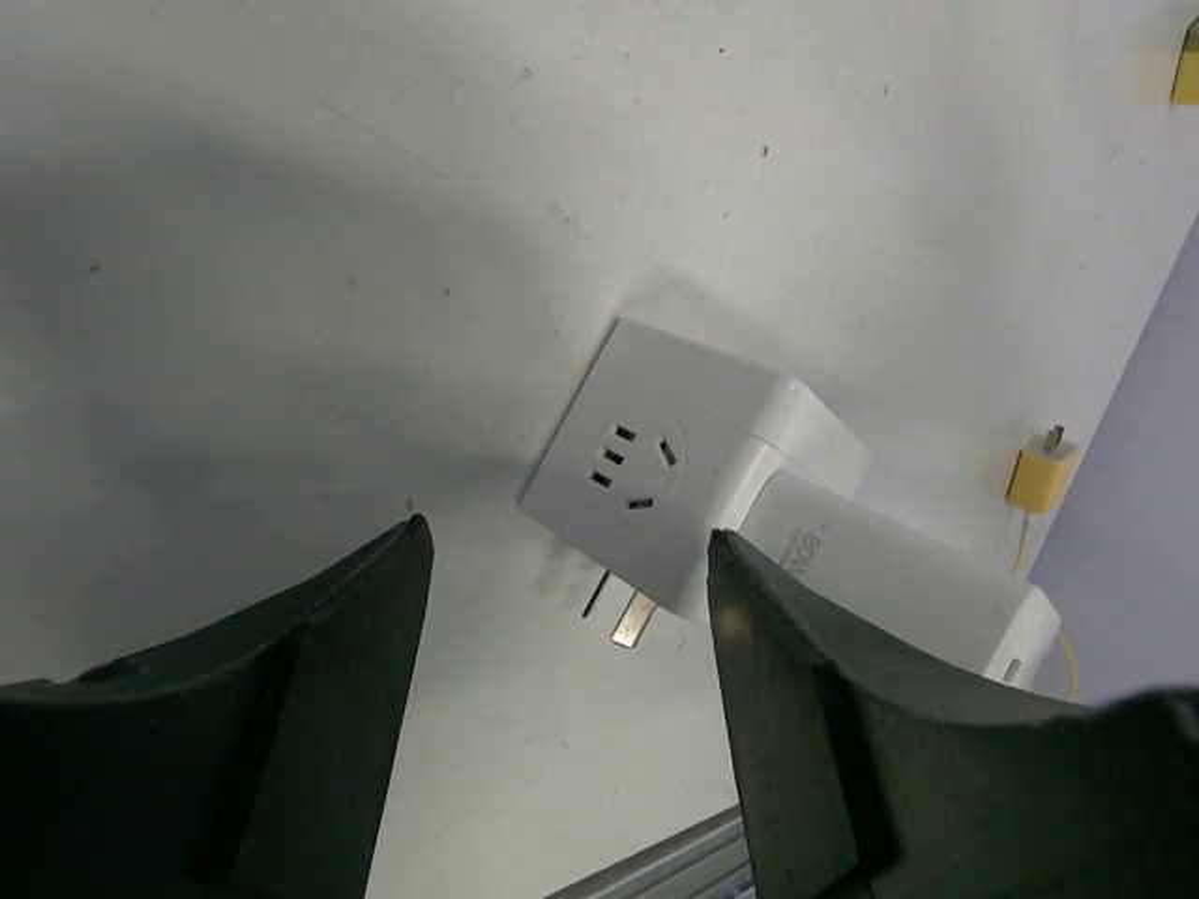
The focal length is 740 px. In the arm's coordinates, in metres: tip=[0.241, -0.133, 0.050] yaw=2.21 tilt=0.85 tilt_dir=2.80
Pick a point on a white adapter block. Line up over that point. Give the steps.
White adapter block: pixel (677, 429)
Where the gripper would land: (450, 469)
Gap right in the picture ≈ 0.038 m
Gap up in the picture ≈ 0.012 m
Picture right, in the arm's axes = (cos(yaw), sin(yaw)) = (cos(2.21), sin(2.21)) = (-0.597, 0.803)
Picture up, in the arm's axes = (-sin(yaw), cos(yaw)) = (-0.803, -0.597)
Move = gap right * picture right + gap up * picture up = 0.038 * (-0.597, 0.803) + 0.012 * (-0.803, -0.597) = (-0.032, 0.023) m
Goal = tip + move = (0.241, -0.133) + (-0.032, 0.023) = (0.209, -0.110) m
Length of the move = sqrt((-0.032)^2 + 0.023^2) = 0.039 m
Lined up to begin with (within 0.02 m)? 0.039 >= 0.02, so no
